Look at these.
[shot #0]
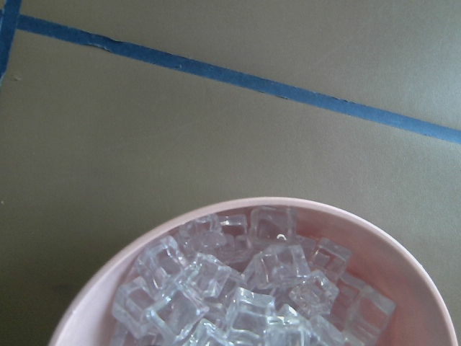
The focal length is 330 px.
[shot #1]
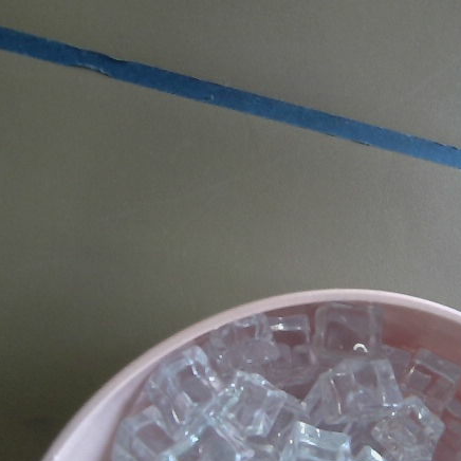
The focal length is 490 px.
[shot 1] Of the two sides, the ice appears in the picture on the right.
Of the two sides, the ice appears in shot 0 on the right.
